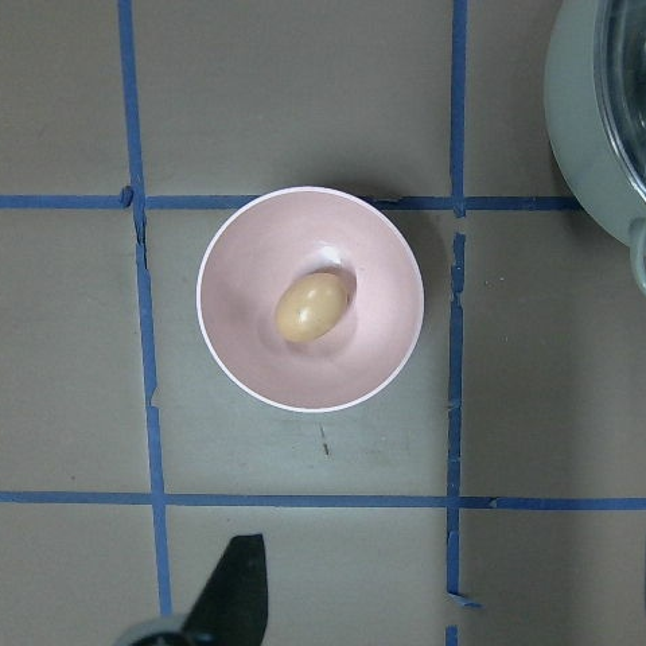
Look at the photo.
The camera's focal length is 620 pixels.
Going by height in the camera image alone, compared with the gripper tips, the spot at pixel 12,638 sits lower.
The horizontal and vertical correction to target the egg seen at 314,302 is 7 cm left and 5 cm up.
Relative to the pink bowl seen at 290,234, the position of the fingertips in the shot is lower.
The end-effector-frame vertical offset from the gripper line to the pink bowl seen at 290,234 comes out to 9 cm up.
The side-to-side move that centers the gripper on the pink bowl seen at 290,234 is 9 cm left.
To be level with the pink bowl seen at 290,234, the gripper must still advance 28 cm.
